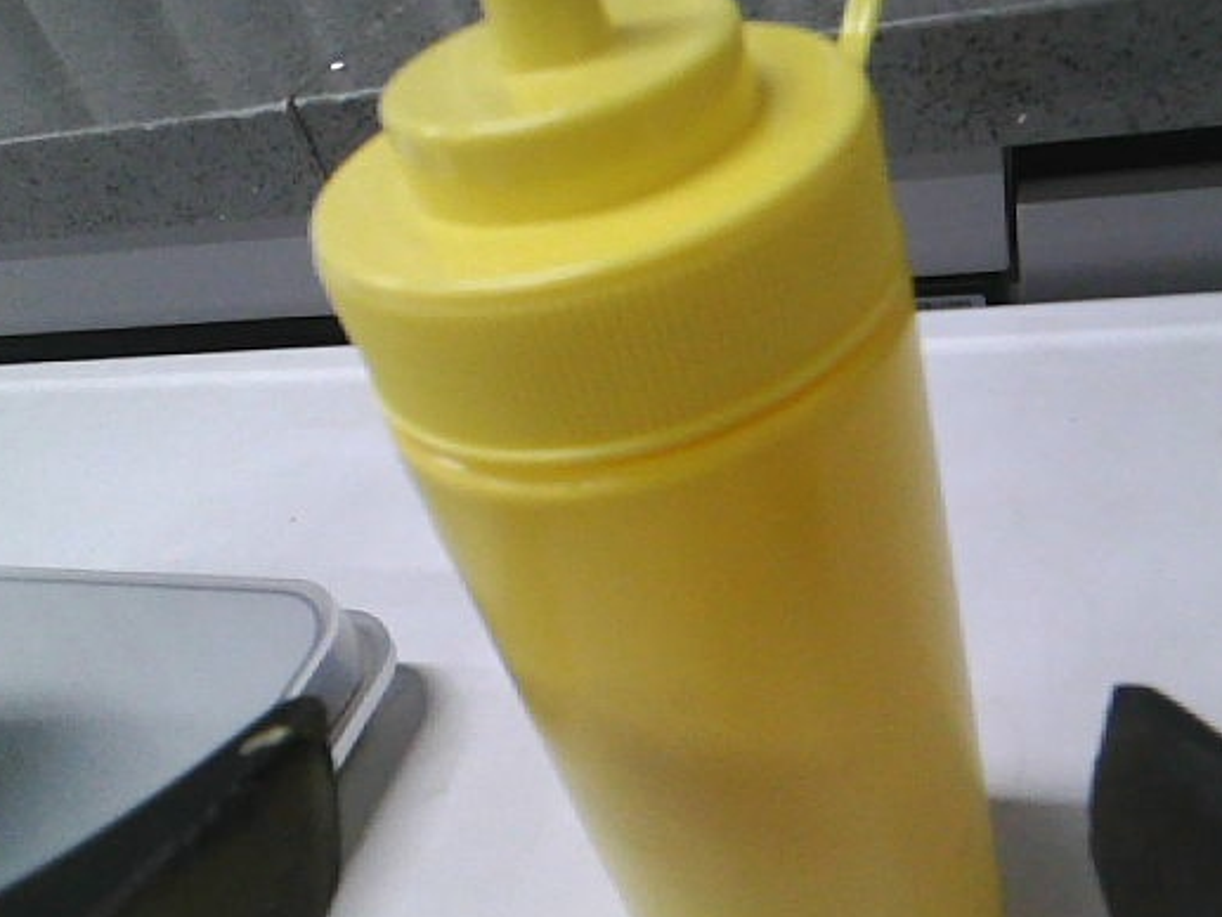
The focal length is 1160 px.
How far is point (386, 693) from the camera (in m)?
0.30
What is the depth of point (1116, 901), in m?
0.11
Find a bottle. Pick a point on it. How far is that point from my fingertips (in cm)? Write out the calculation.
Where the fingertips would meet: pixel (745, 779), depth ≈ 11.7 cm
Bottle: pixel (611, 256), depth ≈ 10.1 cm
Forward = object depth − fingertip depth = 10.1 − 11.7 = -1.6 cm
Right of the fingertips ≈ -1.2 cm
Down from the fingertips ≈ -5.0 cm
Distance = √(forward² + right² + down²) = √((-1.6)² + (-1.2)² + (-5.0)²) = 5.4 cm
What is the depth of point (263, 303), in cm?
46.1
